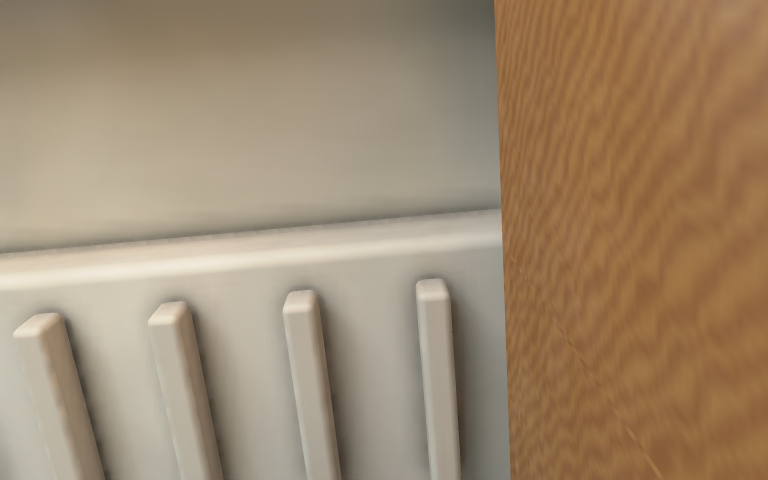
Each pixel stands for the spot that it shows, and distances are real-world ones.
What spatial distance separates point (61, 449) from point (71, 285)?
21.1cm

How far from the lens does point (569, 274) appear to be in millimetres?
424

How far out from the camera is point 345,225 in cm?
87.5

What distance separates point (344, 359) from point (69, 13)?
581 mm

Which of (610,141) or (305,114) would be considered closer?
(610,141)

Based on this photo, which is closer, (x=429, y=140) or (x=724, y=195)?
(x=724, y=195)

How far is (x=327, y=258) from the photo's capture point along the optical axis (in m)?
0.782

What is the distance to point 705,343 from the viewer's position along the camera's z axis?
244 millimetres

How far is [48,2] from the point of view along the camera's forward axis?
0.799m

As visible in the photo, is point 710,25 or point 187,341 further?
point 187,341

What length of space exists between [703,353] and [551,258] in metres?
0.224

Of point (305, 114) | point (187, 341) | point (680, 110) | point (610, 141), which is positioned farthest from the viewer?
point (305, 114)

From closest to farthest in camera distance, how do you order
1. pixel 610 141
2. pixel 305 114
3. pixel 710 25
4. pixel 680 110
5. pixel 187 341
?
pixel 710 25 → pixel 680 110 → pixel 610 141 → pixel 187 341 → pixel 305 114

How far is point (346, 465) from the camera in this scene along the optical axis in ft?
2.855

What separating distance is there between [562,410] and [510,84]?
28.6 cm

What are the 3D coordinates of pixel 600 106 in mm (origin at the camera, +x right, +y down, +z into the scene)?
(119, -73, 336)

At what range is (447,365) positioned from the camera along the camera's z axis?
0.760m

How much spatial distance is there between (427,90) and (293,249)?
11.15 inches

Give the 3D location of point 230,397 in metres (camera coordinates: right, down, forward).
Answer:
(-0.209, 0.215, 0.836)

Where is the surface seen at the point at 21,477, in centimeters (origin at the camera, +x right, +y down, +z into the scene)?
(-51.3, 33.6, 86.7)

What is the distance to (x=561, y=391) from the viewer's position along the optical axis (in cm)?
47.4

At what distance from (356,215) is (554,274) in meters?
0.461

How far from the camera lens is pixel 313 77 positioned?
831mm
